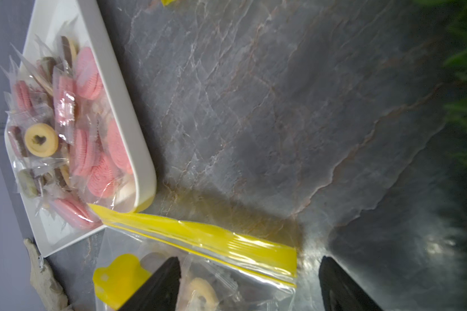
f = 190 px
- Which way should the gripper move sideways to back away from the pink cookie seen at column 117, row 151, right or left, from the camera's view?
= right
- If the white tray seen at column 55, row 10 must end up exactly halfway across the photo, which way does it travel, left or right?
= right
